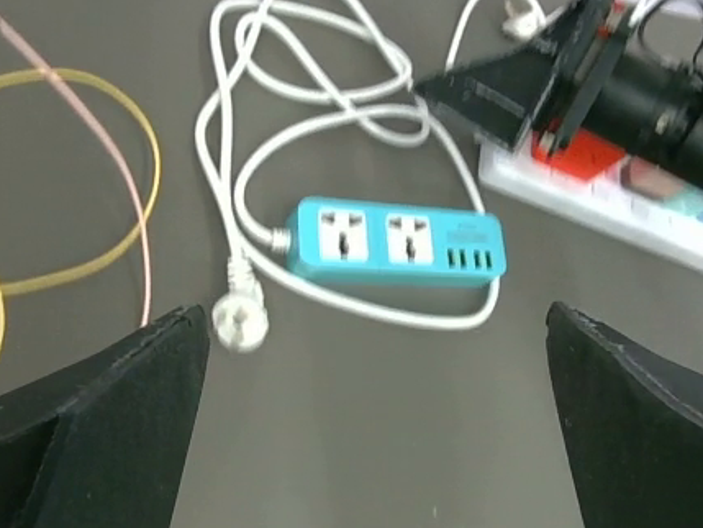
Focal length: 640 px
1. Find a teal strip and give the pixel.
(x=399, y=246)
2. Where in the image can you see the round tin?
I'd need a view that shows the round tin, and this one doesn't.
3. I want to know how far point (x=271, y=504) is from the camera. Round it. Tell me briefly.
The estimated depth of point (x=271, y=504) from the camera is 39 cm.
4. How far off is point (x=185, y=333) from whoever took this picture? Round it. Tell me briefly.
From where the picture was taken, point (x=185, y=333) is about 14 cm away.
